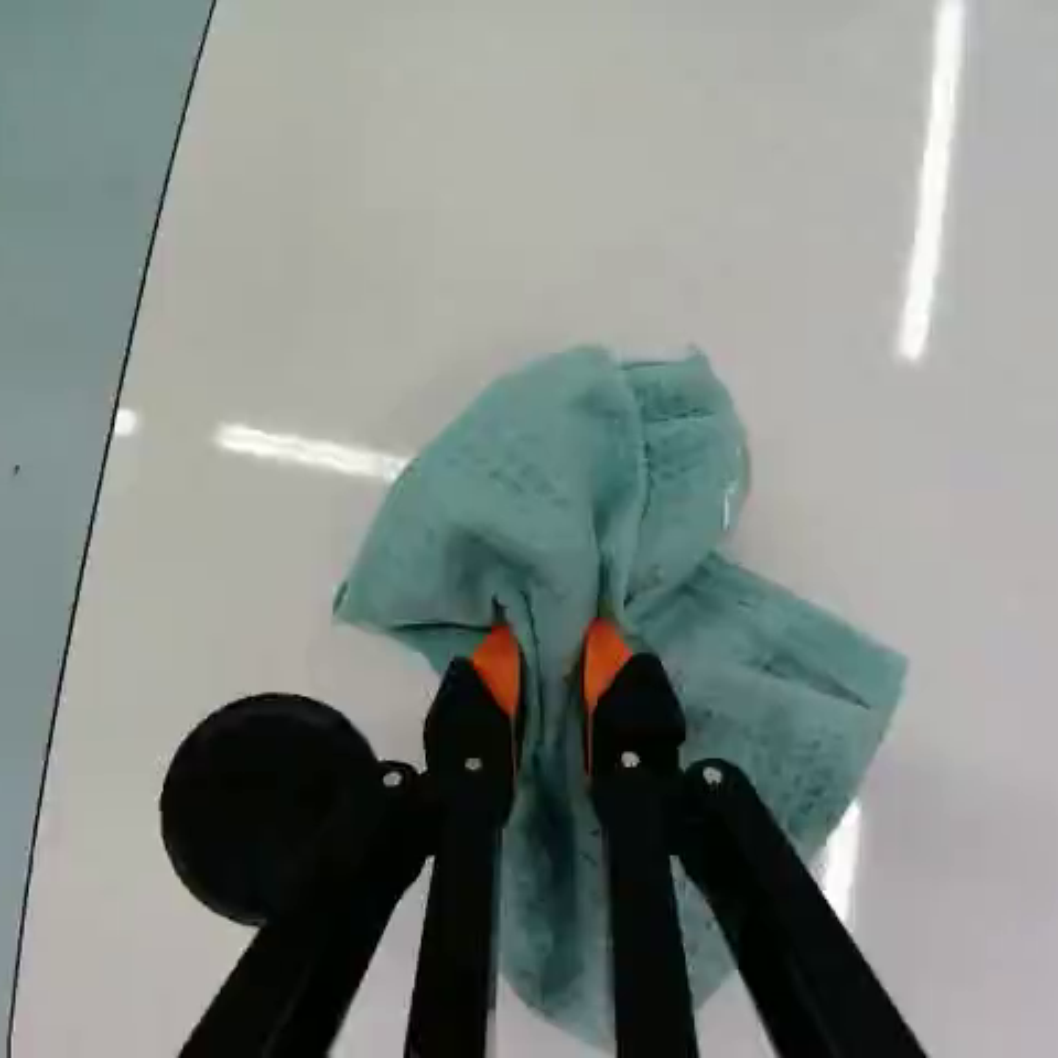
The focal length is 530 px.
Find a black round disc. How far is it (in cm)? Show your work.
Position in the image: (258, 776)
Endpoints: (185, 883), (322, 705)
Size in pixels = √((322 - 185)² + (883 - 705)²) = 225 px
True size ≈ 8.8 cm
Distance = focal length · true size / size in pixels = 530 · 8.8 / 225 = 20.7 cm
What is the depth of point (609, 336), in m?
0.221
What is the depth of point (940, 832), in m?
0.204
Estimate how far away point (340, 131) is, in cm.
23.0
